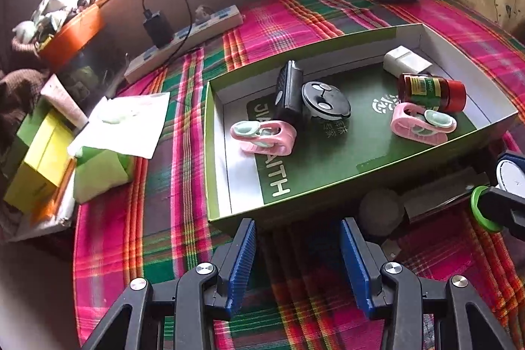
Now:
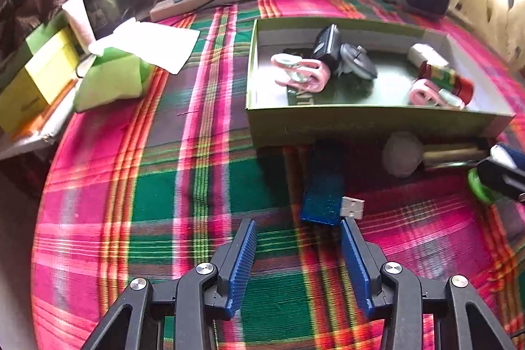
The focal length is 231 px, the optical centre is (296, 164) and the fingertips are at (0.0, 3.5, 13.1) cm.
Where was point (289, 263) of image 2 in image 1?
[277, 336]
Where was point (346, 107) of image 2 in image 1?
[311, 192]
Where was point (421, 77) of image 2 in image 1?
[400, 98]
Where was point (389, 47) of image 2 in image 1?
[361, 61]
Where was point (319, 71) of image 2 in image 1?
[281, 134]
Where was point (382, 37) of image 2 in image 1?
[352, 52]
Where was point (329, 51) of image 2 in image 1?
[288, 104]
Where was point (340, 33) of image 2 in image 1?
[301, 68]
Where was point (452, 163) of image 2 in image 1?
[444, 202]
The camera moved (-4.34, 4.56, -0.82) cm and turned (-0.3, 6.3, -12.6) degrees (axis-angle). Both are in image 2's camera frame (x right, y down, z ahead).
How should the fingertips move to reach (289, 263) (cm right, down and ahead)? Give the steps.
Match in image 1: (277, 336)
Lens distortion: too large to triangulate
Estimated depth: about 12.0 cm
Right of the camera: about -0.4 cm
Down from the camera: about 5.5 cm
Offset = (right, down, depth) - fingertips = (-0.4, 5.5, 12.0) - (0.0, 3.5, 13.1) = (-0.4, 2.0, -1.1) cm
Would closing now pinch that exact spot? maybe
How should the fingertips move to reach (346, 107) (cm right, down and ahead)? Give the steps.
Match in image 1: (311, 192)
Lens distortion: small
Without the rotation = (311, 192) rotated by (0.3, -6.3, 12.6) degrees = (279, 191)
Disparity in y = 191 - 107 = 84 px
Pixels from centre = 191 - 164 = 27 px
Depth = (focal length * move down - pixels from centre * move ahead) / disparity = (231 * 4.56 - 27 * (-0.82)) / 84 = (1053.36 - (-22.14)) / 84 = 1075.5 / 84 = 12.8 cm
Right of the camera: about 2.9 cm
Down from the camera: about -3.3 cm
Offset = (right, down, depth) - fingertips = (2.9, -3.3, 12.8) - (0.0, 3.5, 13.1) = (2.9, -6.8, -0.3) cm
Would closing now pinch that exact spot? no
